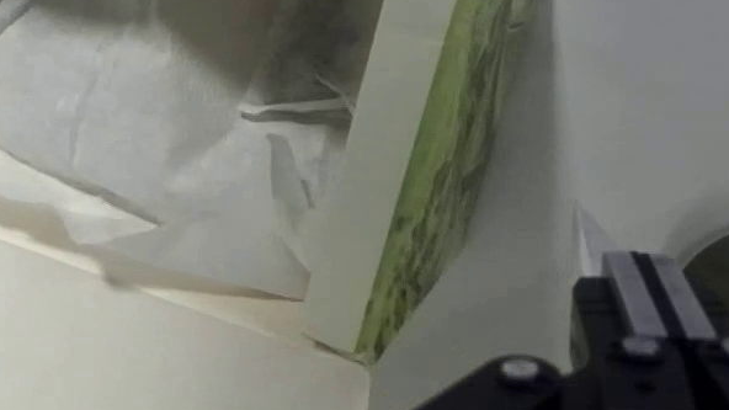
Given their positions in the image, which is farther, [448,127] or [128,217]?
[128,217]

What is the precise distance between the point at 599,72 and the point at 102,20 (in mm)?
175

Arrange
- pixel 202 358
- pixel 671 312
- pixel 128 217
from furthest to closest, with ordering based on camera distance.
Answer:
pixel 128 217 > pixel 202 358 > pixel 671 312

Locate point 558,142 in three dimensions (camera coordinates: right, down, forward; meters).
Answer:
(0.076, -0.025, 0.348)

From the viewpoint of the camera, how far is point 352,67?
11.61 inches

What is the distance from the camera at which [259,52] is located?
301 millimetres

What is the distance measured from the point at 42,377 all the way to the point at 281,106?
4.22 inches

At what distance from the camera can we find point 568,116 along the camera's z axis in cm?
34.5

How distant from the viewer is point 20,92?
12.70 inches

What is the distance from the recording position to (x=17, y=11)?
319 millimetres

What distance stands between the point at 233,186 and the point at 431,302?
0.137 m

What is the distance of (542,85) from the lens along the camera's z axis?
0.345 metres

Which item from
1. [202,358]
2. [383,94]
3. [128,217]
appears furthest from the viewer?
[128,217]

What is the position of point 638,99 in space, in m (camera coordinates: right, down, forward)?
(0.104, -0.041, 0.334)

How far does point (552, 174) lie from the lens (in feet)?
1.157

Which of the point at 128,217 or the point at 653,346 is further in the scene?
the point at 128,217

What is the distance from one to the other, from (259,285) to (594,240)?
14.2 cm

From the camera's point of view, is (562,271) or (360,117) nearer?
(360,117)

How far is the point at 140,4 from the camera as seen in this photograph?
0.302 metres

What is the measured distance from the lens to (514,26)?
30.5 centimetres

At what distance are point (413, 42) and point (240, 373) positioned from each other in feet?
0.351

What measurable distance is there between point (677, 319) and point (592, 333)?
15mm

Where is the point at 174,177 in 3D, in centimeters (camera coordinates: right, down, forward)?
(-5.9, -0.9, 29.7)
